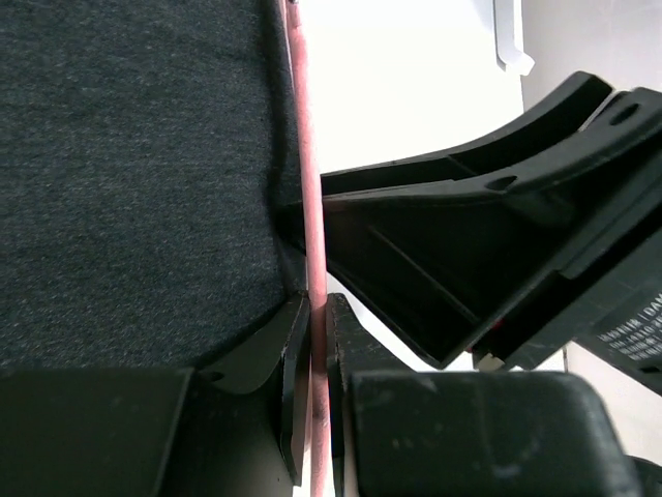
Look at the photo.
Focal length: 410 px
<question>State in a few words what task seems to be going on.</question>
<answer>handling a piece of dark cloth</answer>
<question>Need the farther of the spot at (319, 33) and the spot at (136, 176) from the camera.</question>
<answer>Farther: the spot at (319, 33)</answer>
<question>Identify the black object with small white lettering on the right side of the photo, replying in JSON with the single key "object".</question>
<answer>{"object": "robot gripper"}</answer>
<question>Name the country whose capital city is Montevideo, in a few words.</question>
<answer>Uruguay</answer>
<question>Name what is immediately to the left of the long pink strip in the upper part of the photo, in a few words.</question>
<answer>dark grey fabric</answer>
